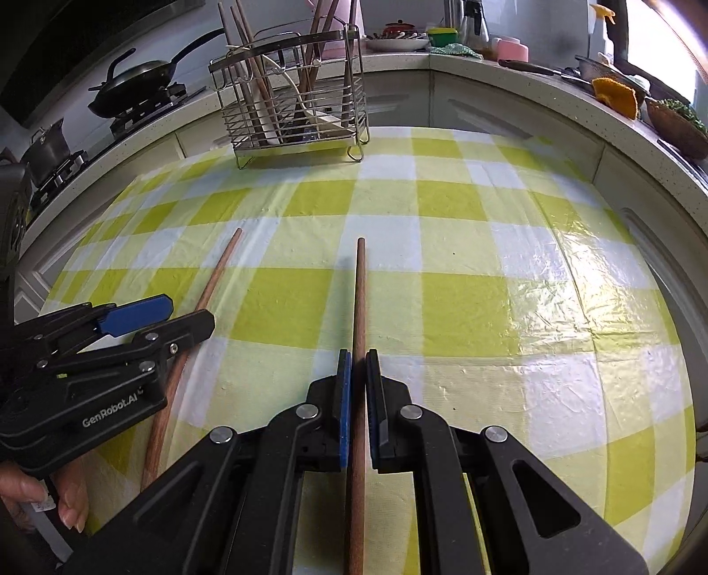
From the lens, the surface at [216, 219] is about 9 in away.
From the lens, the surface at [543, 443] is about 4 in away.
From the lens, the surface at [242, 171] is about 12 in away.
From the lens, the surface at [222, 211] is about 10 in away.
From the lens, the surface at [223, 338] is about 6 in away.
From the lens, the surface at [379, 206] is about 9 in away.
